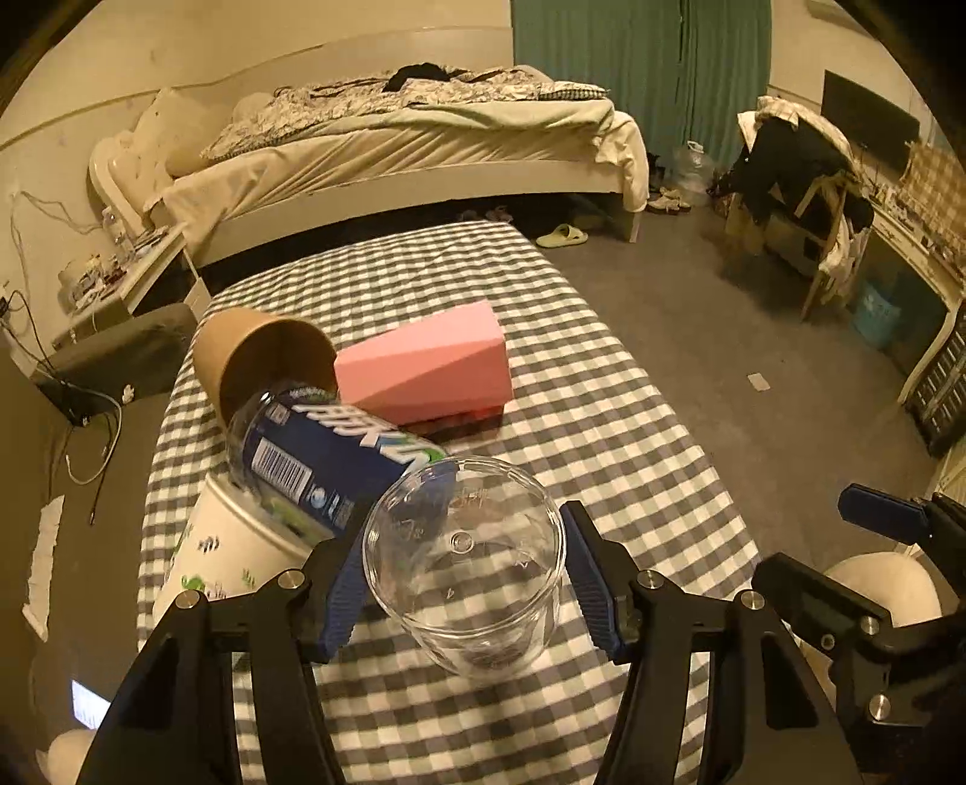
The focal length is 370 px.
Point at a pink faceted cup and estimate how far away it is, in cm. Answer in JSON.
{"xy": [429, 363], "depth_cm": 19.5}
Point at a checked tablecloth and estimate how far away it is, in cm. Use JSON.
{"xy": [543, 363], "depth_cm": 26.4}
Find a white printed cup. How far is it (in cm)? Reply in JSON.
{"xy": [224, 556], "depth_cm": 12.1}
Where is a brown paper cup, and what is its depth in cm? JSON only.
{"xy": [260, 357], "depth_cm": 18.7}
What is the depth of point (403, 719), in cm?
12.8
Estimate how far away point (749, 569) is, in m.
0.158
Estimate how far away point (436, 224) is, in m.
1.454
